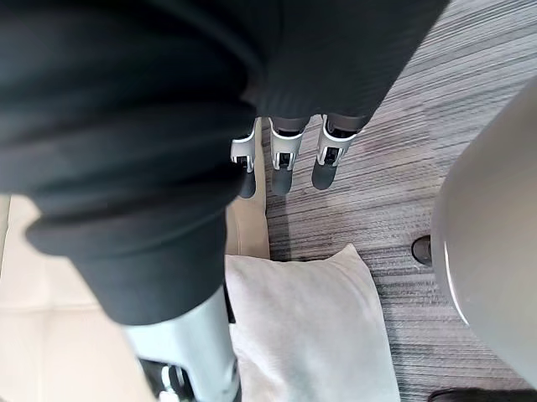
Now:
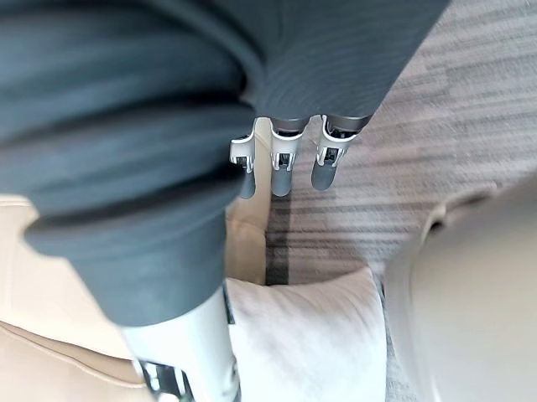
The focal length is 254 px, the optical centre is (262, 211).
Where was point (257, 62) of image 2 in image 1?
on the gripper
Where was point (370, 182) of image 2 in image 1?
[363, 228]
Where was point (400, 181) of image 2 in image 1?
[392, 225]
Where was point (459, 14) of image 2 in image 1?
[423, 54]
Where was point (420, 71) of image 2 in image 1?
[394, 115]
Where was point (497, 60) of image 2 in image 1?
[467, 95]
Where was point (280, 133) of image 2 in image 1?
on the gripper
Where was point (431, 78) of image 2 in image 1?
[405, 121]
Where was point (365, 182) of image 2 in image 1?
[358, 229]
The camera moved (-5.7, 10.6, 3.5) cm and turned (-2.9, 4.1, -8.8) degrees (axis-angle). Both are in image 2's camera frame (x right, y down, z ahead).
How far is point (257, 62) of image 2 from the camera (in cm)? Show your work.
In image 1: it moves with the camera, so can't triangulate
Depth by eye ≈ 5.8 cm
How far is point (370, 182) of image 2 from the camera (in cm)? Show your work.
In image 1: (363, 228)
Lens distortion: small
With the camera's turn undone = (363, 228) rotated by (2.9, -4.1, 8.8) degrees = (340, 228)
Disparity in y = 228 - 182 = 46 px
Pixels from centre = 228 - 211 = 17 px
Depth = (focal length · move down - pixels from centre · move ahead) / disparity = (254 · 10.6 - 17 · 3.5) / 46 = (2692.4 - 59.5) / 46 = 2632.9 / 46 = 57.2 cm
